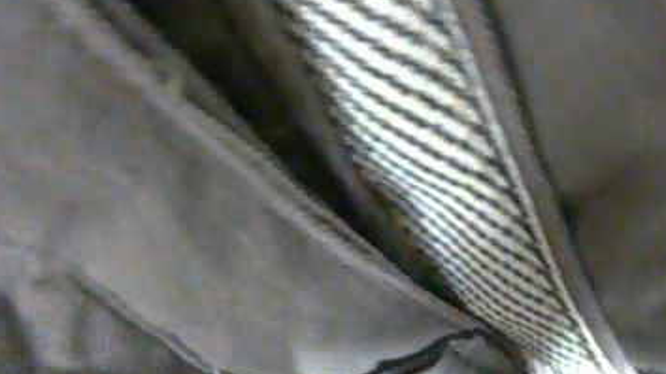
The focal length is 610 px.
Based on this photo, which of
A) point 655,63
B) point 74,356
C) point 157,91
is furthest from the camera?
point 74,356

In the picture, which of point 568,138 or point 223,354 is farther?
point 223,354

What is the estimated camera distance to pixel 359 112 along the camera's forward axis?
9.0 centimetres

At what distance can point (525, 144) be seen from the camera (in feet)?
0.283

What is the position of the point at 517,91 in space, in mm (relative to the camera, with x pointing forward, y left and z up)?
(85, -27, 14)

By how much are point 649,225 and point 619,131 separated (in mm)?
15

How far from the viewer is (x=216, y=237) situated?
0.108 meters

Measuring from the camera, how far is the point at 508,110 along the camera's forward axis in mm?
84

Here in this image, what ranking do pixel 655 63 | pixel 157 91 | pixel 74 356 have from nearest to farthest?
pixel 655 63 < pixel 157 91 < pixel 74 356

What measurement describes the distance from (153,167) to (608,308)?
0.078 meters

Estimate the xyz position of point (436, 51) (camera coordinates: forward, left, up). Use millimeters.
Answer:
(82, -14, 18)

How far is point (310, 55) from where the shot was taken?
89mm

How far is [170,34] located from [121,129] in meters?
0.018

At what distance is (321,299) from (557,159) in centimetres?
4.6

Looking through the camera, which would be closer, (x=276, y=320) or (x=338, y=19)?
(x=338, y=19)

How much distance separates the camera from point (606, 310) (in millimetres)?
90

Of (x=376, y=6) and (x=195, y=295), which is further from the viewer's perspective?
(x=195, y=295)

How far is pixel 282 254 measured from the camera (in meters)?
0.106

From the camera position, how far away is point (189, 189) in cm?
10.6

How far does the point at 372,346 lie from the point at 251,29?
56 mm

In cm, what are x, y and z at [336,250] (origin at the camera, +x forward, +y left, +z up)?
(10.3, -0.1, -1.1)

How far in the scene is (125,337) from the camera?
12.6 cm
